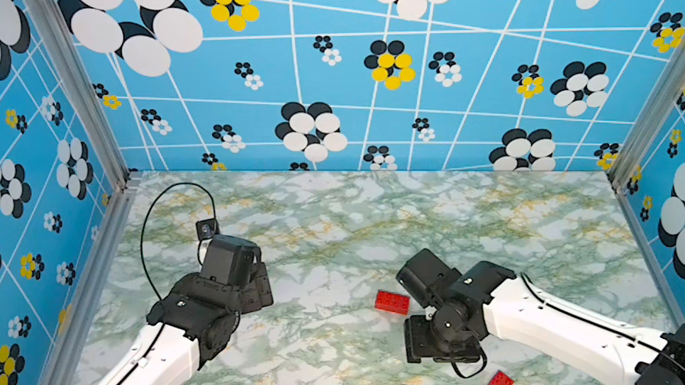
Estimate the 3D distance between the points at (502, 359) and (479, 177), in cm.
45.6
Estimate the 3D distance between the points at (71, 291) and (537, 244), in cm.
97.6
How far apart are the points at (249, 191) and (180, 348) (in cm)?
68.8
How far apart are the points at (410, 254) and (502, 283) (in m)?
0.48
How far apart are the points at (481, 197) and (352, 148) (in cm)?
31.6
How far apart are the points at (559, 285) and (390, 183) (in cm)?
42.6
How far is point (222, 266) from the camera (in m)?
0.64
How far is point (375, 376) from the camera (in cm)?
92.2
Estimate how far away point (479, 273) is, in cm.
64.2
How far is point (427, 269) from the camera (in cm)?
70.6
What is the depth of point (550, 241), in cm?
110.9
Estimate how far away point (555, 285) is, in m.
1.04
